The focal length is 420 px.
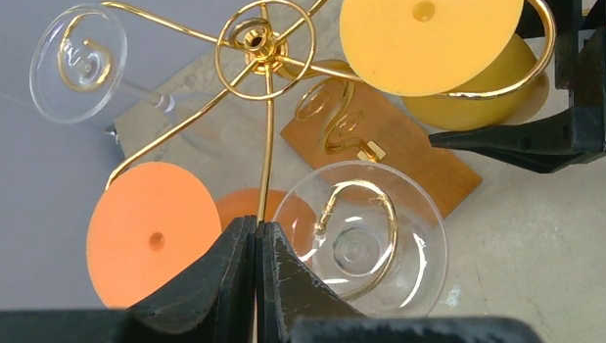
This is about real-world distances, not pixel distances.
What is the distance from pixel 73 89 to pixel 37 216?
1.059 feet

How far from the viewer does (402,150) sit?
491 millimetres

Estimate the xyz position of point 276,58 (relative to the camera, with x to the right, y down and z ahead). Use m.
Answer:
(-0.014, -0.059, 0.220)

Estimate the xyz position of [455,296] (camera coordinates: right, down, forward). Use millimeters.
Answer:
(162, 133, 465)

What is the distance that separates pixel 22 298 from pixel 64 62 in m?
0.29

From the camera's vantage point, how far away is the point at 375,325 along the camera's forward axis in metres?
0.03

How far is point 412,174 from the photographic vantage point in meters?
0.49

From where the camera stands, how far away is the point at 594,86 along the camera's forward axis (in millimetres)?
214

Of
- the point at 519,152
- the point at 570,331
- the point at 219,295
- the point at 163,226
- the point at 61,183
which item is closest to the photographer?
the point at 219,295

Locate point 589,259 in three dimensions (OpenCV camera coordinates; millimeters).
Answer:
(281, 86, 432)

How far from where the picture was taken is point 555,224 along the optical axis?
447 millimetres

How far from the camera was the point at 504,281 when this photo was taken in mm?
453

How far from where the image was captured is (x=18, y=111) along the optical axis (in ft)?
1.75

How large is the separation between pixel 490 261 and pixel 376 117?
7.87 inches

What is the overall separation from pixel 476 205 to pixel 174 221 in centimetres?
37.2

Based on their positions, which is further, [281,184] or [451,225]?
[281,184]

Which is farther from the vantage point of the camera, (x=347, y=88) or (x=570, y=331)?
(x=347, y=88)

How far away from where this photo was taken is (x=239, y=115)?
591 millimetres

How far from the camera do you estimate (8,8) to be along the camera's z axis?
435mm

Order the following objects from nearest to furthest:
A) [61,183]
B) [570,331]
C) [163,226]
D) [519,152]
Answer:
[163,226], [519,152], [570,331], [61,183]

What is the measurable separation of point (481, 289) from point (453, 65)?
0.35m

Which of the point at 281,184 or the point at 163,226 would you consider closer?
the point at 163,226

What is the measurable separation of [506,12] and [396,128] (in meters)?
0.33
